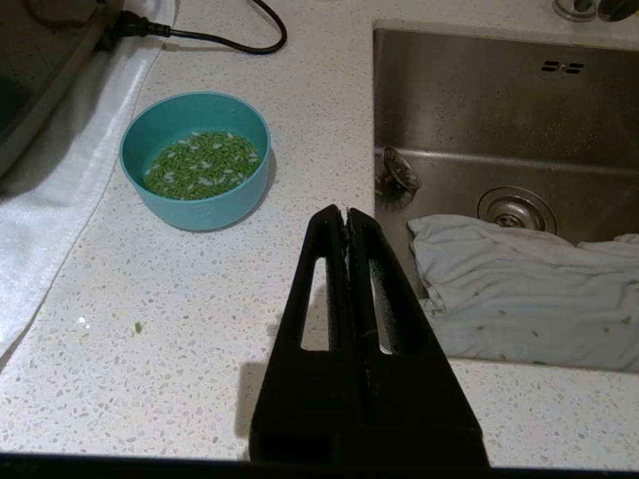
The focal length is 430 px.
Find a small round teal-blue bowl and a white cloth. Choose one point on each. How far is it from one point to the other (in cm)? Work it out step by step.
Small round teal-blue bowl: at (202, 110), depth ≈ 35.7 cm
White cloth: at (539, 300), depth ≈ 55.3 cm
Gap across the image ≈ 43.3 cm
Depth gap = 55.3 − 35.7 = 19.6 cm
Distance = √(gap across the image² + depth gap²) = √(43.3² + 19.6²) = 47.5 cm
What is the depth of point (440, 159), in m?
0.655
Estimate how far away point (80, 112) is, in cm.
41.1
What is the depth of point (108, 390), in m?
0.288
